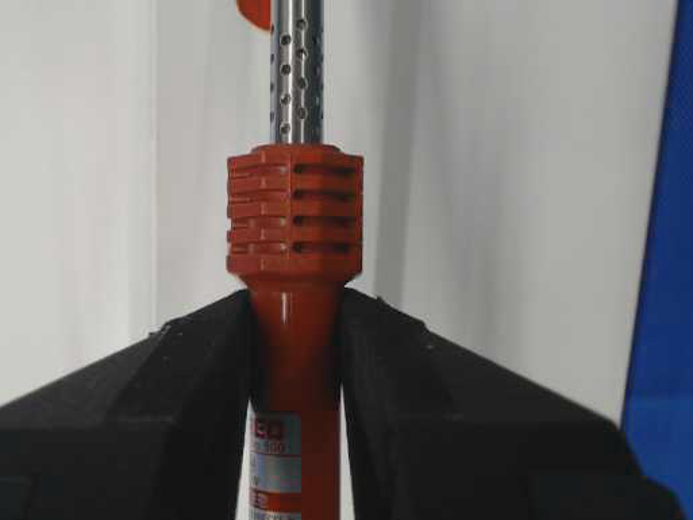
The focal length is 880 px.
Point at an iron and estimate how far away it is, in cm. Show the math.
Location: (293, 287)
Opposite edges: (227, 253), (361, 253)
Apparent size = 361 - 227 = 134 px
Physical size ~ 2.3 cm
Depth = focal length * physical size / apparent size = 880 * 2.3 / 134 = 15.1 cm
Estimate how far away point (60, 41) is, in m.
0.206
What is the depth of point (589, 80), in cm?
23.0
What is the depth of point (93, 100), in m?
0.210
